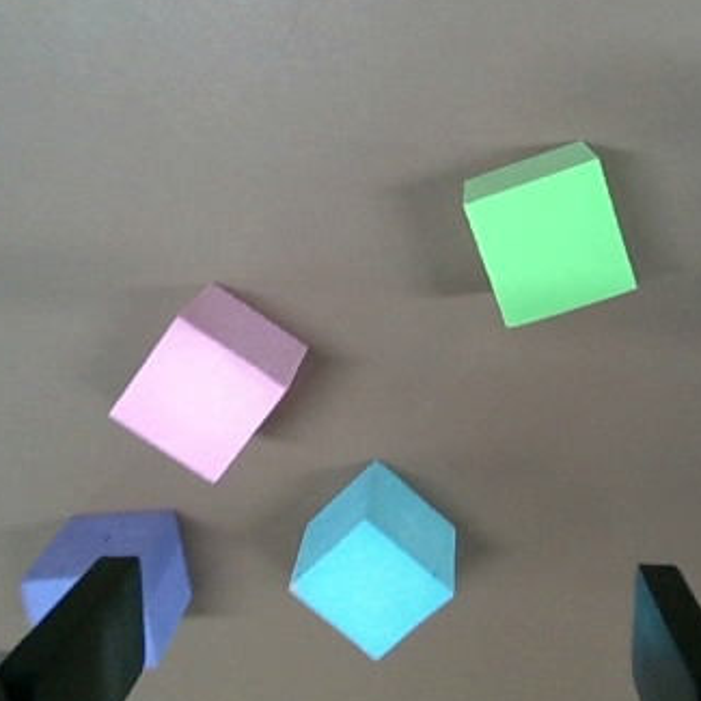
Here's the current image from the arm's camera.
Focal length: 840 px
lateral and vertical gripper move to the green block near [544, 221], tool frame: Right by 53 millimeters, up by 74 millimeters.
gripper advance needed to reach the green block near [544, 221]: 199 millimeters.
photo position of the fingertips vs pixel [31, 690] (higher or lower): Higher.
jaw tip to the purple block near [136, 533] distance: 341 millimeters.
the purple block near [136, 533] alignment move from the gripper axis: Left by 158 millimeters, down by 98 millimeters.
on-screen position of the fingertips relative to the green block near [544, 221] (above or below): Below.
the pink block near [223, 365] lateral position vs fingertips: Left by 91 millimeters.
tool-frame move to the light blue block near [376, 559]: Left by 23 millimeters, down by 93 millimeters, forward by 241 millimeters.
